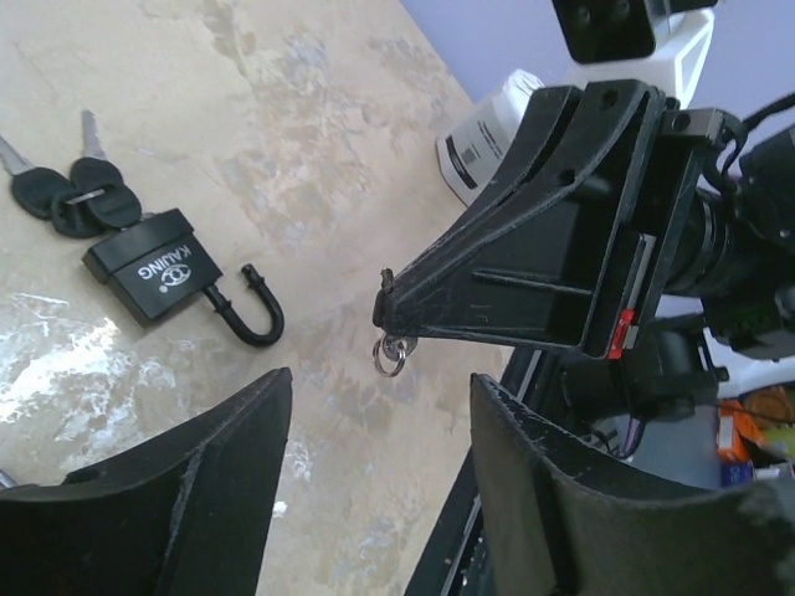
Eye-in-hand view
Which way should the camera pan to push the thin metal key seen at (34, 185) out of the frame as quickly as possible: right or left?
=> right
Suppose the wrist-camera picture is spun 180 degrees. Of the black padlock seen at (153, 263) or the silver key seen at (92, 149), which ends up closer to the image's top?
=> the black padlock
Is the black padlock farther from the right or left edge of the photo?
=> right
